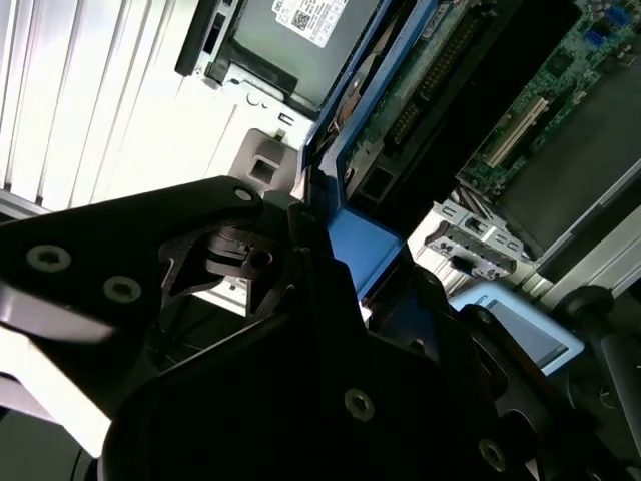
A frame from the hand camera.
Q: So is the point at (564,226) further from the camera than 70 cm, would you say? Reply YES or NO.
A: NO
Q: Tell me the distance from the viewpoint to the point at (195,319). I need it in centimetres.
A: Depth: 165 cm.
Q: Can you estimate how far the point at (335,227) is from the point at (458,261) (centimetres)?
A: Best guess: 30 cm.
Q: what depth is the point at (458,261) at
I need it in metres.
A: Roughly 0.39 m from the viewpoint.
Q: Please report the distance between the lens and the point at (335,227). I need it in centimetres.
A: The camera is 13 cm from the point at (335,227).
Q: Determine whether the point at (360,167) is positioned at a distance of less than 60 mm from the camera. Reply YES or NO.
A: NO
